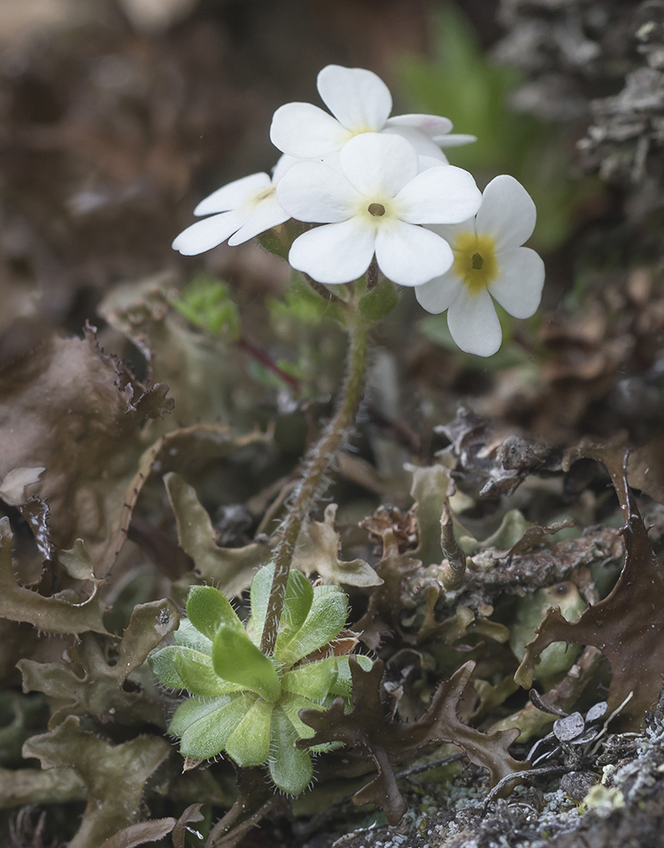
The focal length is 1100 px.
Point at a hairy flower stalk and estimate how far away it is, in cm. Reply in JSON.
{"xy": [316, 474], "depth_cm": 5.7}
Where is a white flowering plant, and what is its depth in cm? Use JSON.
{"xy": [350, 256], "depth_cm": 5.1}
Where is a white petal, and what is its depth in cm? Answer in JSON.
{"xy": [440, 196], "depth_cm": 5.1}
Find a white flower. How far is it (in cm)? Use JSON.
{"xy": [374, 212], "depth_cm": 5.3}
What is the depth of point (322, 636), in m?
0.055
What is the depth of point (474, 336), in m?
0.055
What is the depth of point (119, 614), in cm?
6.5
